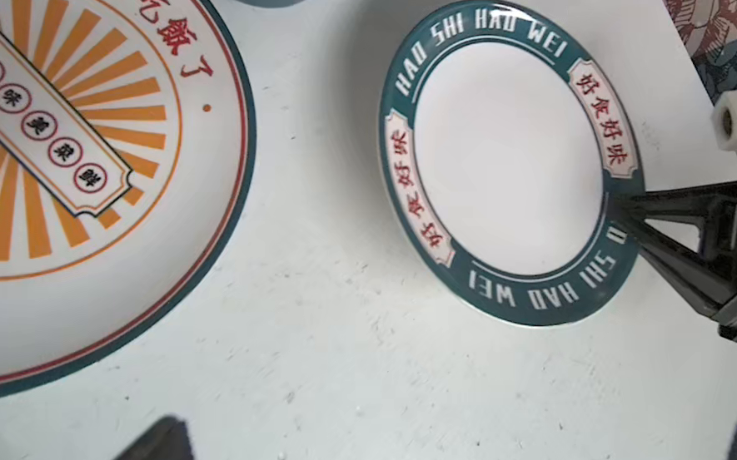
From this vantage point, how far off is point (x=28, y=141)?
Approx. 0.231 m

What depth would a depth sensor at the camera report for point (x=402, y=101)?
Approx. 0.281 m

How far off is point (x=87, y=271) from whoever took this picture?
Approx. 0.237 m

